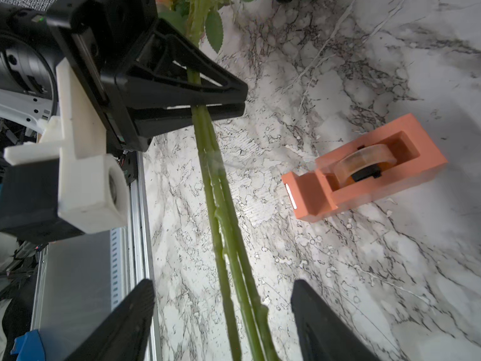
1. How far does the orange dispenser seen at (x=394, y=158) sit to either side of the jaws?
134mm to the right
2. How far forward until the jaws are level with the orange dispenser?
92mm
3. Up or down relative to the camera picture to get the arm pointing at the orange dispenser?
up
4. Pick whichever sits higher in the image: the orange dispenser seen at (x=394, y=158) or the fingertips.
the orange dispenser seen at (x=394, y=158)
